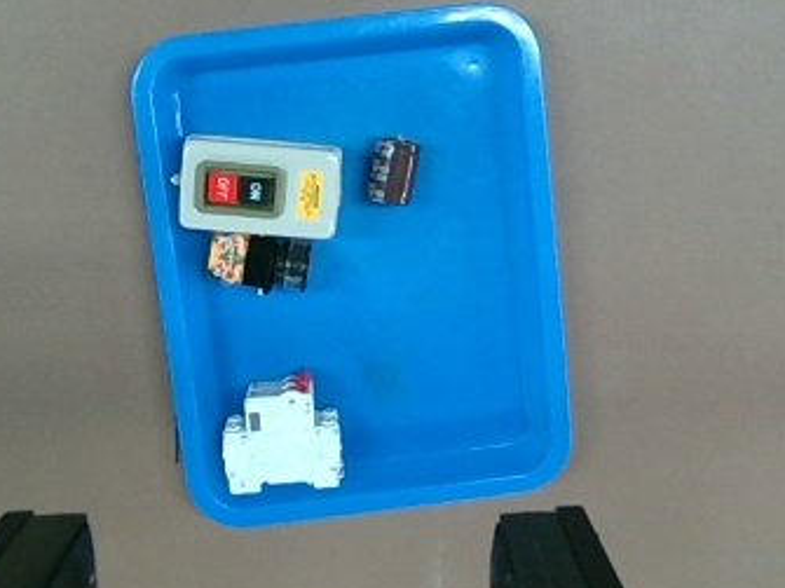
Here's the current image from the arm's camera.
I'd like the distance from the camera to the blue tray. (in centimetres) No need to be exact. Somewhere near 58 centimetres.
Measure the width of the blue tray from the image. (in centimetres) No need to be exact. About 27 centimetres, judging by the image.
